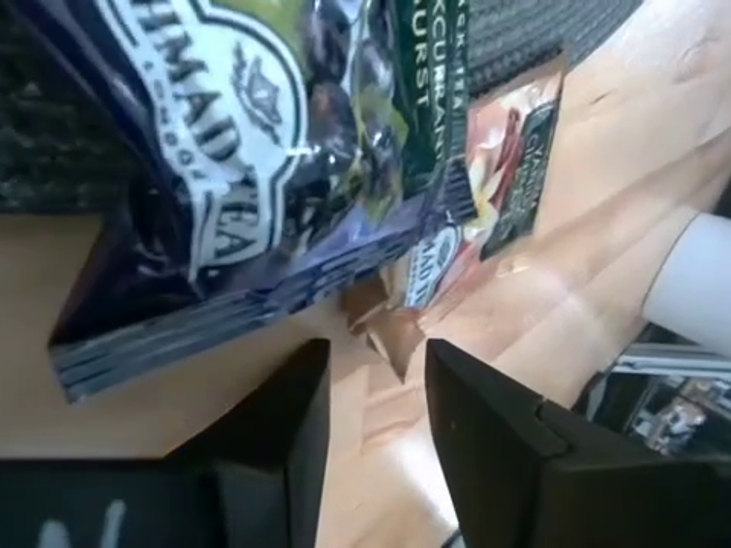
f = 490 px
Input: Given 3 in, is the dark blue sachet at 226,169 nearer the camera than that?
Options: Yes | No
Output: Yes
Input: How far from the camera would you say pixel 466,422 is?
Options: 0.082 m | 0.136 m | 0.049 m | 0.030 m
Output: 0.082 m
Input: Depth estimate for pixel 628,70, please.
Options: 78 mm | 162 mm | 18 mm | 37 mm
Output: 162 mm
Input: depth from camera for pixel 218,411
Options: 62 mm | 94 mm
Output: 94 mm
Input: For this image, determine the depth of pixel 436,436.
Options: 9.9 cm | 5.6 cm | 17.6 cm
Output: 9.9 cm
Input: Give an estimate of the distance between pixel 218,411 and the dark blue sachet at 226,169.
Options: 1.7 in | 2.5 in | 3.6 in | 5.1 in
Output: 2.5 in
